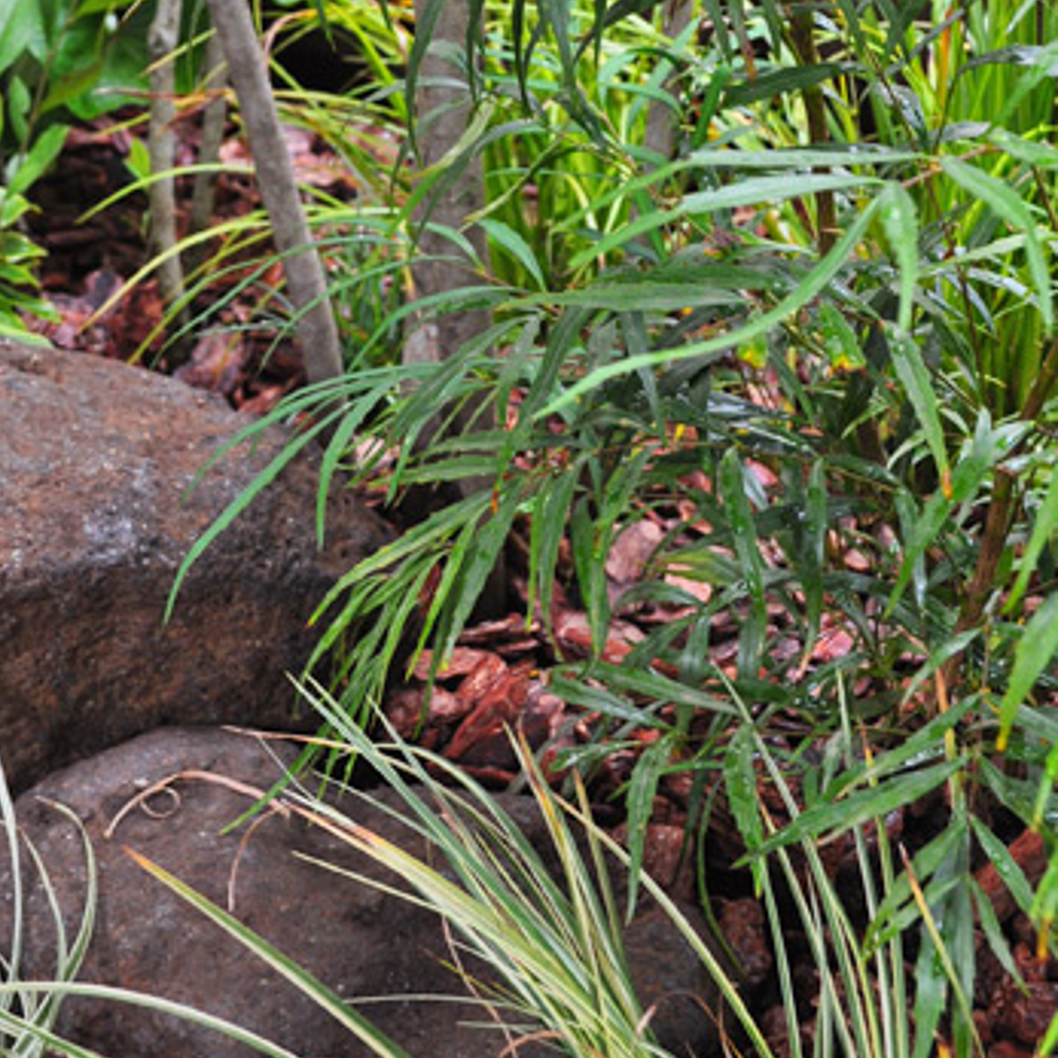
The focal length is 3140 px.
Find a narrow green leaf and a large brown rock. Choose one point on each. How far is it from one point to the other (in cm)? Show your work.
Narrow green leaf: at (922, 397), depth ≈ 123.4 cm
Large brown rock: at (278, 907), depth ≈ 169.6 cm
Offset in the image plane ≈ 37.9 cm
Depth offset = 169.6 - 123.4 = 46.2 cm
Distance = sqrt(offset in the image plane^2 + depth offset^2) = sqrt(37.9^2 + 46.2^2) = 59.8 cm
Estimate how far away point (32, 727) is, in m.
1.832
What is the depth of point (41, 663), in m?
1.824
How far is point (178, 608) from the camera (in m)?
1.858
